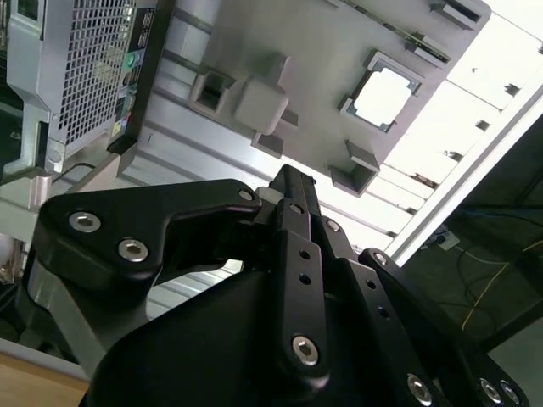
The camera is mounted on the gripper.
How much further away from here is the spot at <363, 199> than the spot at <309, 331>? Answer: about 33.4 cm
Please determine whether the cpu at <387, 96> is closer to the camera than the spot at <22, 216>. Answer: no
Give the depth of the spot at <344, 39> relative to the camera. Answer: about 31.0 cm
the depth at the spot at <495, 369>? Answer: about 8.5 cm
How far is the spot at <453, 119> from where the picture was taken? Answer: about 34.6 cm
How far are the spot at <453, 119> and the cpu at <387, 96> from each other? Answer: about 8.5 cm
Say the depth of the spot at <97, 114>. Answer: about 28.2 cm
